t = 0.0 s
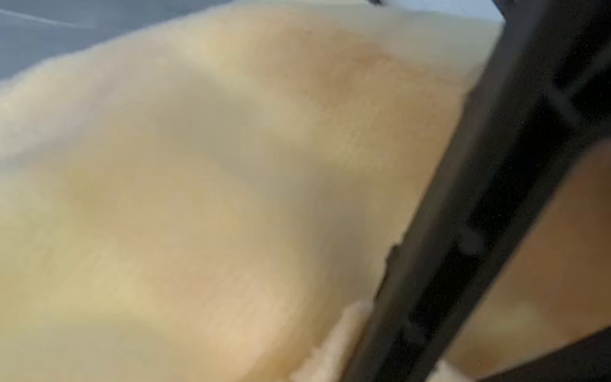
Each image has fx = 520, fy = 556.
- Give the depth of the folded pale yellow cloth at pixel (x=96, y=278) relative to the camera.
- It's about 9.2 centimetres away.
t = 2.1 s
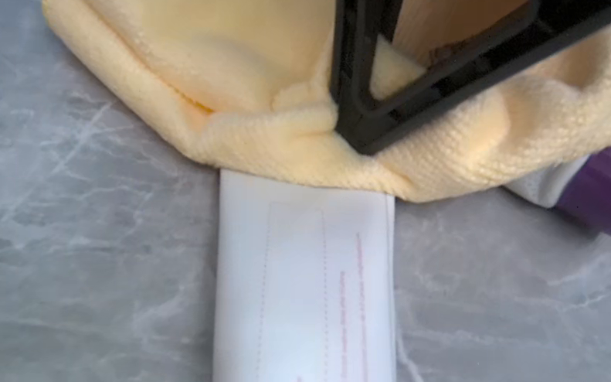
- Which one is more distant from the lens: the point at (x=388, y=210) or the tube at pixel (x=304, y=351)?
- I think the point at (x=388, y=210).
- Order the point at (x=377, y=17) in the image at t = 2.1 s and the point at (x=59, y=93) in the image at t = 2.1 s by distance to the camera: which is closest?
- The point at (x=377, y=17) in the image at t = 2.1 s is closer to the camera.
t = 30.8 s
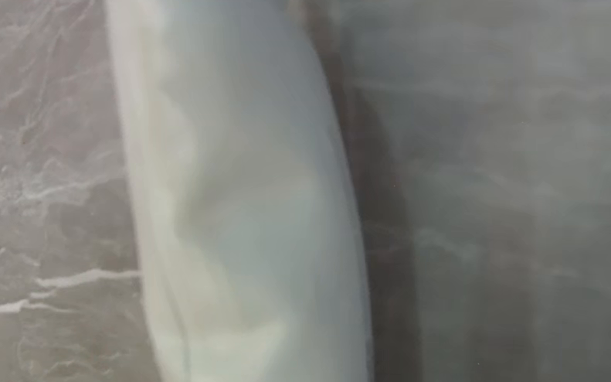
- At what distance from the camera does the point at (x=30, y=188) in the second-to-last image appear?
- It's about 13.7 centimetres away.
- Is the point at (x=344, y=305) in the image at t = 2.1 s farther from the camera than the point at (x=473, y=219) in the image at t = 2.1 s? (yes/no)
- No
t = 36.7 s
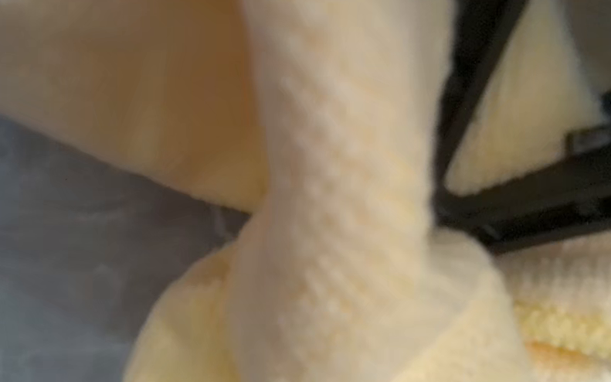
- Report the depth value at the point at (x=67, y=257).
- That's 11.0 centimetres.
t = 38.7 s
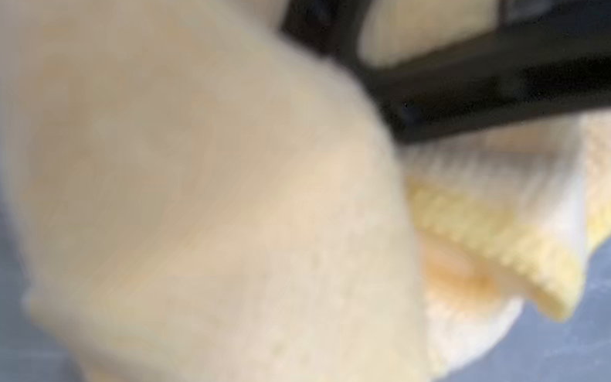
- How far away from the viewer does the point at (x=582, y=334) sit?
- It's about 12.3 centimetres away.
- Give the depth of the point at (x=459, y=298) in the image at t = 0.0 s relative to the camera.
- The camera is 6.0 centimetres from the point at (x=459, y=298) in the image at t = 0.0 s.
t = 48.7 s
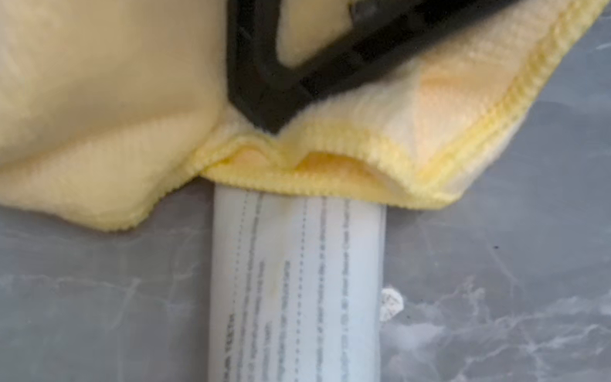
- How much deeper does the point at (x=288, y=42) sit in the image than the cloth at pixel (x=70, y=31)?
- Just about 2.7 centimetres.
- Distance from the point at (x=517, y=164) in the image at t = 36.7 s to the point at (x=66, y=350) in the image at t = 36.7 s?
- About 9.0 centimetres, straight-line.
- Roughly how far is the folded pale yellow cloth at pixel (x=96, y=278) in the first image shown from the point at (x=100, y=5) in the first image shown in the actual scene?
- Roughly 11.3 centimetres in a straight line.
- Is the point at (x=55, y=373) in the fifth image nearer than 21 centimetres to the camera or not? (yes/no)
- Yes
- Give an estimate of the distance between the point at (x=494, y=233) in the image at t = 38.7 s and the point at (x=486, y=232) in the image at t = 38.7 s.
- Roughly 0.1 centimetres in a straight line.
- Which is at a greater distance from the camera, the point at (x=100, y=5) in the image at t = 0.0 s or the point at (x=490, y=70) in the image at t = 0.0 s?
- It's the point at (x=100, y=5) in the image at t = 0.0 s.
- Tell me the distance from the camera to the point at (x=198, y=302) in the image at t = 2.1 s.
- That's 12.5 centimetres.
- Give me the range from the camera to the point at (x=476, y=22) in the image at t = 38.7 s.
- Its depth is about 6.8 centimetres.
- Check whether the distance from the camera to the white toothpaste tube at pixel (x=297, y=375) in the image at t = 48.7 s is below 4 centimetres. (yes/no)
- No
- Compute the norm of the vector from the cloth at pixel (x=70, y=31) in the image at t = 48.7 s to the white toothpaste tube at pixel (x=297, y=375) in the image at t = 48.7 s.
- 6.3 centimetres or so.
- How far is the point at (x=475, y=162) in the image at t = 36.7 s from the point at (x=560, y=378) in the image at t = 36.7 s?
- About 3.9 centimetres.
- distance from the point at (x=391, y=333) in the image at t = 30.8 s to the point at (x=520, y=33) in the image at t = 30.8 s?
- Just about 4.6 centimetres.
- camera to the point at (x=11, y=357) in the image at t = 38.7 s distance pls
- The camera is 9.4 centimetres from the point at (x=11, y=357) in the image at t = 38.7 s.
